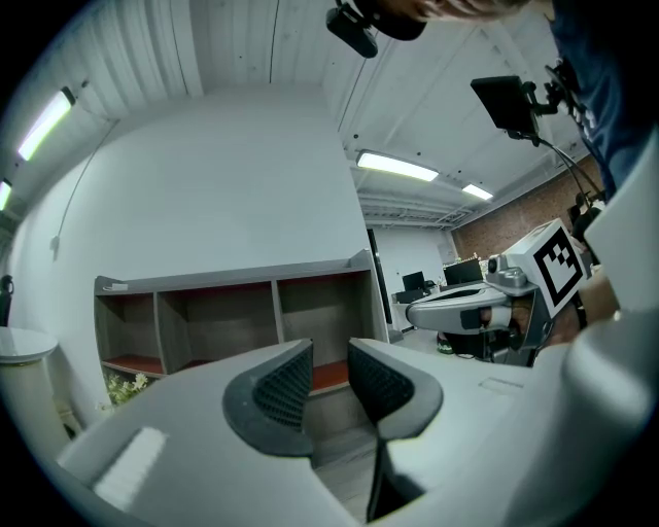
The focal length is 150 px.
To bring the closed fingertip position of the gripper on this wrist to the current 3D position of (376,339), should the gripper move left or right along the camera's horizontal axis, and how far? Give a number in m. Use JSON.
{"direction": "right", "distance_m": 0.125}

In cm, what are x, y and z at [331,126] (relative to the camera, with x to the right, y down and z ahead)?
(1.4, -80.4, 73.2)

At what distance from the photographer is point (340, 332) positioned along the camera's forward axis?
466 mm

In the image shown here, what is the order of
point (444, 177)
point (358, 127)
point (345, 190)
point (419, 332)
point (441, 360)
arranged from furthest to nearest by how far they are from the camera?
point (419, 332), point (444, 177), point (358, 127), point (345, 190), point (441, 360)

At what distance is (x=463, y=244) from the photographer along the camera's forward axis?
4.043m

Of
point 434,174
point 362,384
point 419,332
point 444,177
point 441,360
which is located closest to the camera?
point 441,360

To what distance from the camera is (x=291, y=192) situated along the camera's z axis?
0.549 meters

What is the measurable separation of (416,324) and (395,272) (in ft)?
12.562

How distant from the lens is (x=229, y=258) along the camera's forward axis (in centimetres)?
44.1

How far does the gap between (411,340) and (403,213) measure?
2.889 meters

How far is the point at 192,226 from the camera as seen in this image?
430mm

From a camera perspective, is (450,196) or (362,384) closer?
(362,384)

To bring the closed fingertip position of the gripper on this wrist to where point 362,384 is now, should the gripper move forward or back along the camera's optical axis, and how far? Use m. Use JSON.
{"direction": "back", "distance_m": 0.020}

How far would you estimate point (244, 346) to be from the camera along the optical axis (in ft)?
1.273

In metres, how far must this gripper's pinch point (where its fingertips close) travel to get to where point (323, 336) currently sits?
0.384

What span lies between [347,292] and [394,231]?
13.105ft

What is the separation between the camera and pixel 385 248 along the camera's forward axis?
12.304 ft

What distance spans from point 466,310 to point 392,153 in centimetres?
244.4

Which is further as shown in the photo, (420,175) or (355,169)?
(355,169)

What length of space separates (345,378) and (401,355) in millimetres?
352

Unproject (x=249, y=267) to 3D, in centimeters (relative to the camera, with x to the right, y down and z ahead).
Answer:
(-24.5, 1.1, 45.1)

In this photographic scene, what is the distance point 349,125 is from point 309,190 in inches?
59.44

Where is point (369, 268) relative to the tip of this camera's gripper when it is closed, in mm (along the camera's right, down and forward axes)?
(100, -41, 296)

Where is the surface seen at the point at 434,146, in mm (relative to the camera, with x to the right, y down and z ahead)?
(1494, -1662, 1641)

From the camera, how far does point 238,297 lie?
41.7cm

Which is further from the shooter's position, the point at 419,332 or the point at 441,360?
the point at 419,332

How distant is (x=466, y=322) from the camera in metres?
0.113
